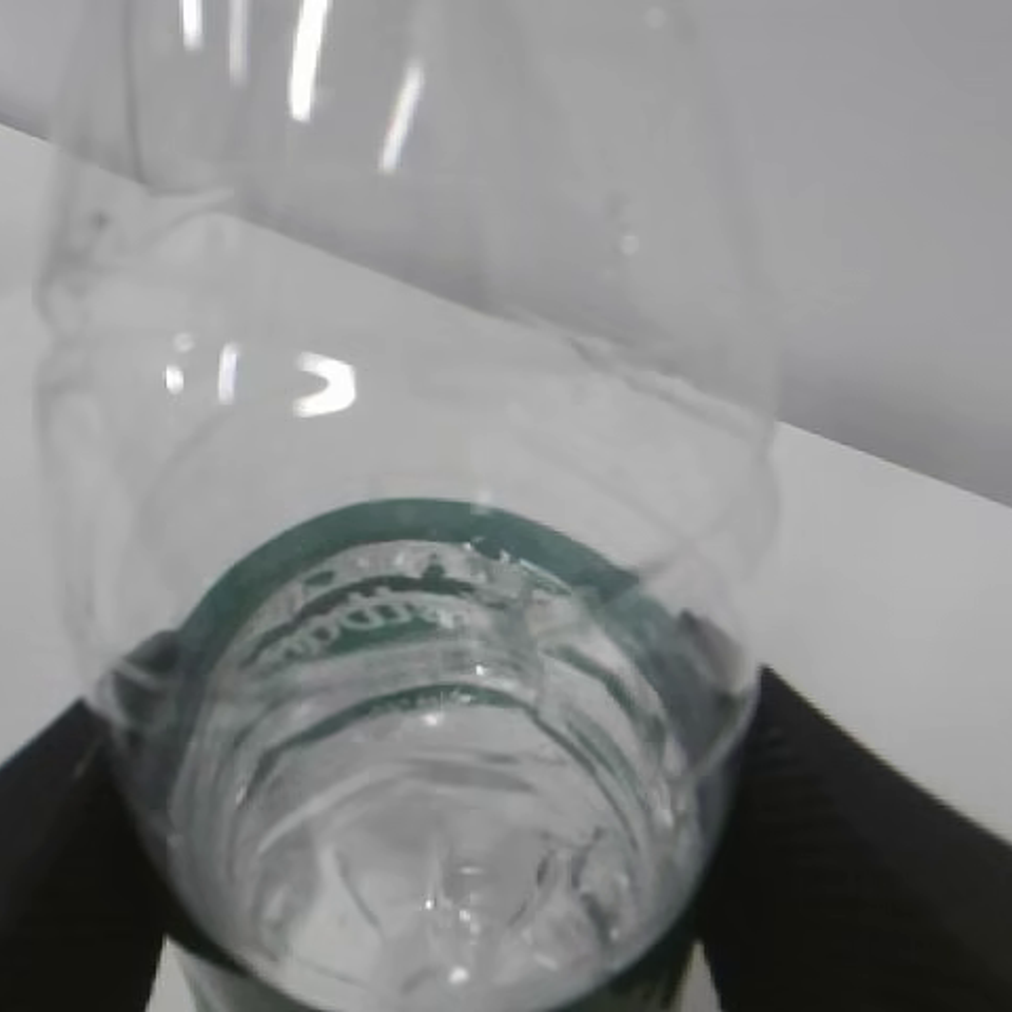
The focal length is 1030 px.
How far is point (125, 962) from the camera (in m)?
0.094
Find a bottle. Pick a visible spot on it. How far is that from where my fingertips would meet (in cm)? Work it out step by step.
Where the fingertips would meet: at (431, 684), depth: about 12.1 cm
Bottle: at (405, 380), depth: about 34.6 cm
Forward = object depth - fingertip depth = 34.6 - 12.1 = 22.5 cm
Right of the fingertips: about -1.1 cm
Down from the fingertips: about -5.5 cm
Straight-line distance = sqrt(forward^2 + right^2 + down^2) = sqrt(22.5^2 + (-1.1)^2 + (-5.5)^2) = 23.2 cm
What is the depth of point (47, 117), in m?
0.481
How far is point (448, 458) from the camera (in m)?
0.315
